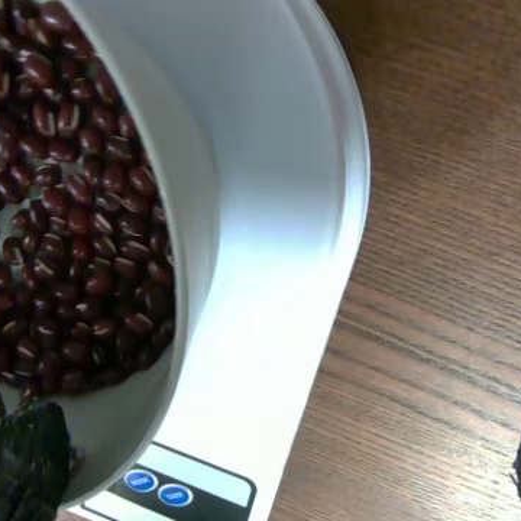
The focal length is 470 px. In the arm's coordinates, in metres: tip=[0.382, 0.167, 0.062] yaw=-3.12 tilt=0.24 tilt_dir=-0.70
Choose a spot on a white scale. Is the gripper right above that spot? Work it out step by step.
White scale: pixel (249, 52)
Spot straight below the gripper: (331, 333)
Error right in the picture ≈ -0.017 m
Error up in the picture ≈ 0.075 m
Picture right, in the arm's axes = (cos(yaw), sin(yaw)) = (cos(-3.12), sin(-3.12)) = (-1.000, -0.022)
Picture up, in the arm's axes = (-sin(yaw), cos(yaw)) = (0.022, -1.000)
Move = error right × picture right + error up × picture up = -0.017 × (-1.000, -0.022) + 0.075 × (0.022, -1.000) = (0.019, -0.075) m
Target = tip + move = (0.382, 0.167) + (0.019, -0.075) = (0.401, 0.092) m
Distance to move = √(0.019² + (-0.075)²) = 0.077 m
Lined up (within 0.02 m)? 0.077 ≥ 0.02, so no
